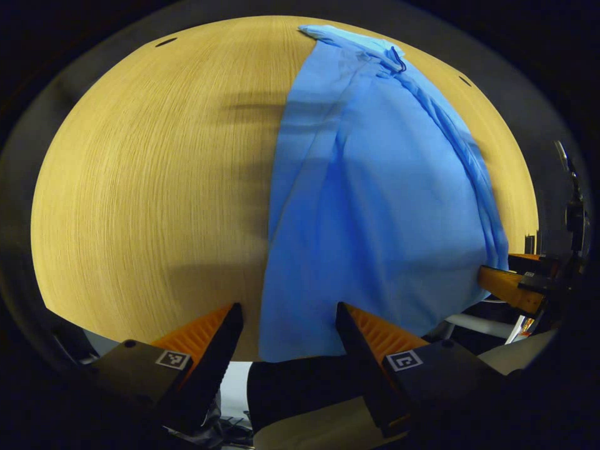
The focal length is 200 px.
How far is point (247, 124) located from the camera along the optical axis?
0.482 ft

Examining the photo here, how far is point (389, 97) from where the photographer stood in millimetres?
171

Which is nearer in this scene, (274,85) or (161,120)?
(161,120)

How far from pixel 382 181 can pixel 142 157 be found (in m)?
0.21

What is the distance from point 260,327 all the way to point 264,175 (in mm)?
133

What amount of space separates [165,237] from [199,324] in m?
0.08

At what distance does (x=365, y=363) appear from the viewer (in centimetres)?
7.4

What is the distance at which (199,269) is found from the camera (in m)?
0.13

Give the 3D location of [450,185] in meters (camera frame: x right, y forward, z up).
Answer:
(0.168, 0.172, 0.051)

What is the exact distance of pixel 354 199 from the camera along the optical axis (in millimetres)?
150

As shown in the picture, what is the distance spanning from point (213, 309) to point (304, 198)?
4.62 inches

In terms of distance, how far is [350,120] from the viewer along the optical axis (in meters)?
0.16

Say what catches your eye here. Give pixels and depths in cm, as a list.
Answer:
- light-blue woven-fabric shirt (378, 206): 15.4 cm
- pale wood-grain round table (153, 187): 12.9 cm

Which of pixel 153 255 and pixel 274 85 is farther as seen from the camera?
pixel 274 85

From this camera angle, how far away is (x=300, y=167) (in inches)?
5.75

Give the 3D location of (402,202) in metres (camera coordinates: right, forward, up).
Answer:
(0.090, 0.160, 0.023)

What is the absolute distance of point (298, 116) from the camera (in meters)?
0.15
